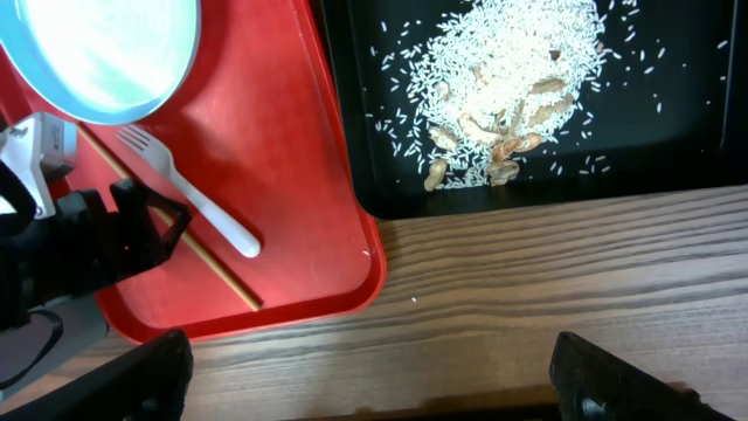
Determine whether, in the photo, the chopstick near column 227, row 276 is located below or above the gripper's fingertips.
Above
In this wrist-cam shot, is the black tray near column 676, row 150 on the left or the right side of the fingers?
Right
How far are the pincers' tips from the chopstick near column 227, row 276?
Approx. 11.6 in
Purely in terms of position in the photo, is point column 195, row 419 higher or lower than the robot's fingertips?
Lower
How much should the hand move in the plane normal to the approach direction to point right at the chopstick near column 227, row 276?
Left by 5.3 in, down by 5.2 in
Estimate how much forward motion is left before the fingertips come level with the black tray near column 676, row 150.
Approx. 7.4 in
